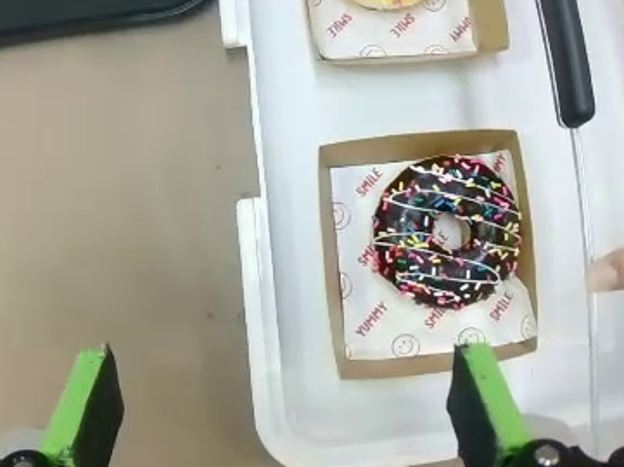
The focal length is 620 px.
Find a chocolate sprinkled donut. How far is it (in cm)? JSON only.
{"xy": [460, 187], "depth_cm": 35.5}
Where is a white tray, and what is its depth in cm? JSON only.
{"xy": [322, 422], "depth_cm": 37.5}
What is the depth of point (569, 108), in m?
0.207
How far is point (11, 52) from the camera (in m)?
0.422
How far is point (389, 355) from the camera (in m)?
0.373
